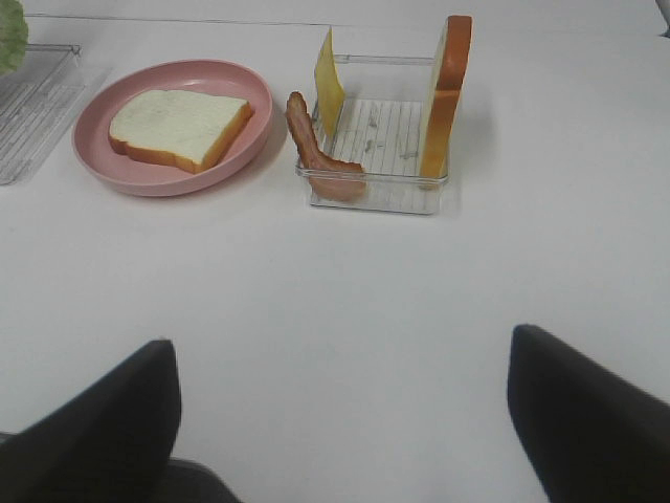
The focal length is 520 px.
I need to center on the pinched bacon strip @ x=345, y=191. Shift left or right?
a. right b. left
a. right

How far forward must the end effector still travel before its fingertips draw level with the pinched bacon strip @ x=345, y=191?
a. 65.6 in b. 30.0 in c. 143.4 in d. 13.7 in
d. 13.7 in

